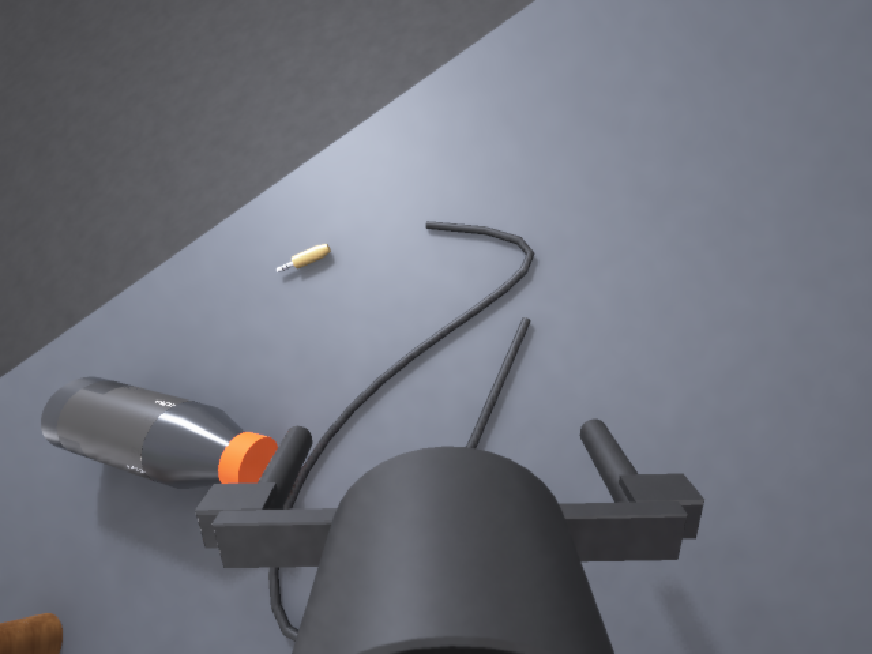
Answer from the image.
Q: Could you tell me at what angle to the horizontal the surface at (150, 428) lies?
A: 10 degrees
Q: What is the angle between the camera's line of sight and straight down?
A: 27 degrees
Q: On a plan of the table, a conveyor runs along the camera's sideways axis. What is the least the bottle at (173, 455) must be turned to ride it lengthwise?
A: 14 degrees
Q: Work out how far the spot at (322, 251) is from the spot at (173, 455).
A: 15.1 centimetres
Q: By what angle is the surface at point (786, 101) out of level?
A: 0 degrees
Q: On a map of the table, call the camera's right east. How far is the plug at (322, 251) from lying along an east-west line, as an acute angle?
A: 18 degrees
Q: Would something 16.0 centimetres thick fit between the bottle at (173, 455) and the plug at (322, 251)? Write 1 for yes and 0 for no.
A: 0
